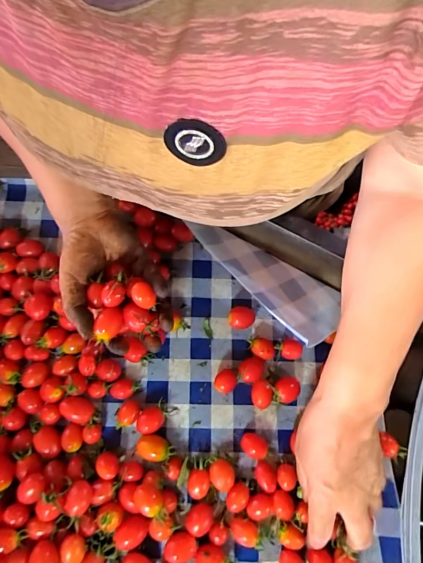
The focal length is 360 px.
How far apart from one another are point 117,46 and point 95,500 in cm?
38.7

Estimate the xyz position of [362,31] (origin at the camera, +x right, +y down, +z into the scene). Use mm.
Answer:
(60, -100, 142)

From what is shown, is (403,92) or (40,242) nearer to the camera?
(403,92)

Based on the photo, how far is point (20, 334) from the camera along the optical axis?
0.392 metres

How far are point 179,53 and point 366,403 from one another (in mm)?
283

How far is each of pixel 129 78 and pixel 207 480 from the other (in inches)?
14.09

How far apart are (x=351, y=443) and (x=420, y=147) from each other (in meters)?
0.234

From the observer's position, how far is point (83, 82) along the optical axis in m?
0.205

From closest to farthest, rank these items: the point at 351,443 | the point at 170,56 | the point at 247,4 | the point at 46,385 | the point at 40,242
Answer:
the point at 247,4, the point at 170,56, the point at 351,443, the point at 46,385, the point at 40,242

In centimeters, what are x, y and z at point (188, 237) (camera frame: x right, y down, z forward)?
(-3.0, -5.7, 45.3)

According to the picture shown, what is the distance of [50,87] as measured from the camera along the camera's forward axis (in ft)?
0.697

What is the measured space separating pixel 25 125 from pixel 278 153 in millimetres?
177

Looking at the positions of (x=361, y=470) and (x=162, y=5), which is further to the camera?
(x=361, y=470)

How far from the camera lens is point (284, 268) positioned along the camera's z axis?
40.9 centimetres

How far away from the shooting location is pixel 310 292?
0.397 m

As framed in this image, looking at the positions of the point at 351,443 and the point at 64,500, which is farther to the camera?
the point at 64,500

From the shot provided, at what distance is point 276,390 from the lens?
0.387 metres

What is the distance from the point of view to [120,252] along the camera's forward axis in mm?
356

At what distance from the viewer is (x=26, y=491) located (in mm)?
338

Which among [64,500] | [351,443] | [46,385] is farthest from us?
[46,385]

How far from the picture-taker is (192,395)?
398 mm

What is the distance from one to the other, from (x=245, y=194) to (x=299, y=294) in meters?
0.189

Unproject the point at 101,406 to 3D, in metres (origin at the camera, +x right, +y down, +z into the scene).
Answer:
(-0.122, 0.140, 0.395)
